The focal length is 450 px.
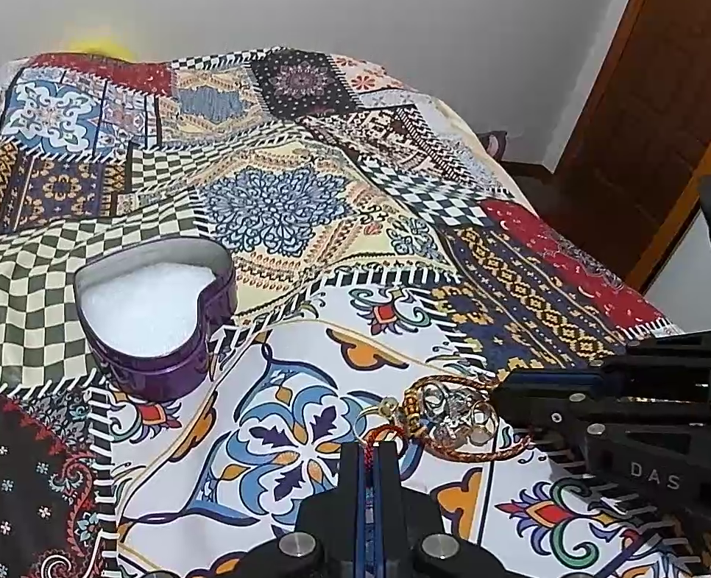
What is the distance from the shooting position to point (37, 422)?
194 mm

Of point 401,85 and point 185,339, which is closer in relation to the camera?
point 185,339

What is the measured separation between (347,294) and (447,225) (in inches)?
6.46

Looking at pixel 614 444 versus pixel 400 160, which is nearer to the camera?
pixel 614 444

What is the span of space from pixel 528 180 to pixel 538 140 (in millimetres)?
217

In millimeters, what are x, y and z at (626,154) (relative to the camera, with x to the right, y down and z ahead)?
(1194, -639, 1701)

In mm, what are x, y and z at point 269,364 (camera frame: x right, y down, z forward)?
(-43, 37, 221)

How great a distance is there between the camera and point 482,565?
68 millimetres

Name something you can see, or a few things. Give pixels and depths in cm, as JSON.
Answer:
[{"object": "purple heart tin", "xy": [155, 317], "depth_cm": 22.9}]

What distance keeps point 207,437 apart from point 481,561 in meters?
0.155

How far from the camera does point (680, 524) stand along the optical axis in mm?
127

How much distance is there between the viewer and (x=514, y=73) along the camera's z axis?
1.740 m

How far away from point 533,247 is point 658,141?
1.703 metres

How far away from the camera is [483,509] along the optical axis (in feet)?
0.495

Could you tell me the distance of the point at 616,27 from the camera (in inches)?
63.84

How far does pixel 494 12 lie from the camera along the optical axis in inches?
58.63

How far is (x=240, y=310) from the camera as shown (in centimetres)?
27.8

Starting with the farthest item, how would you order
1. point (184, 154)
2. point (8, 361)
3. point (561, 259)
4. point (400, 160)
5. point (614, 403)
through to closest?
point (400, 160), point (184, 154), point (561, 259), point (8, 361), point (614, 403)
